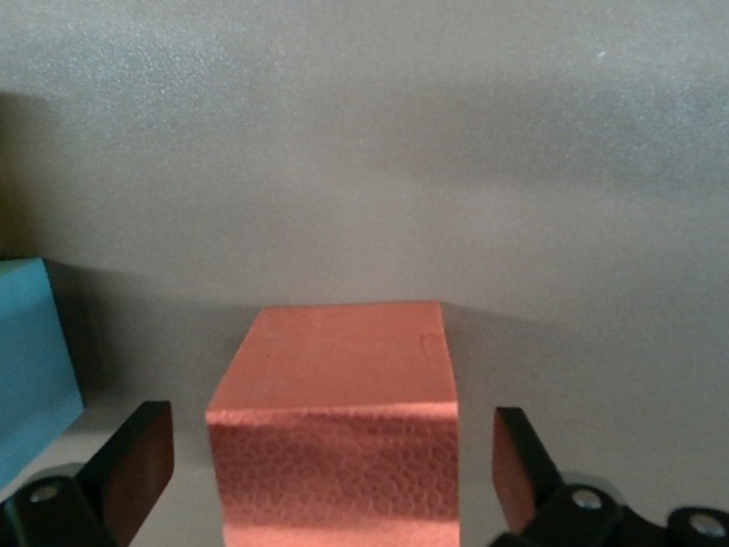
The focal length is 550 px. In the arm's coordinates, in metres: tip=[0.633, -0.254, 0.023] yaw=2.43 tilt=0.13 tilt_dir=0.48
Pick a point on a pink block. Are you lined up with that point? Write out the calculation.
Pink block: at (333, 408)
Spot straight below the gripper: (333, 433)
Gap right in the image ~ 0.005 m
Gap up in the image ~ 0.028 m
Image right, in the arm's axes = (cos(yaw), sin(yaw)) = (cos(2.43), sin(2.43)) = (-0.757, 0.653)
Image up, in the arm's axes = (-sin(yaw), cos(yaw)) = (-0.653, -0.757)
Move = gap right * image right + gap up * image up = 0.005 * (-0.757, 0.653) + 0.028 * (-0.653, -0.757) = (-0.022, -0.018) m
New position = tip + move = (0.633, -0.254) + (-0.022, -0.018) = (0.611, -0.272) m
Length of the move = sqrt((-0.022)**2 + (-0.018)**2) = 0.028 m
Lined up (within 0.02 m)? 0.028 >= 0.02, so no
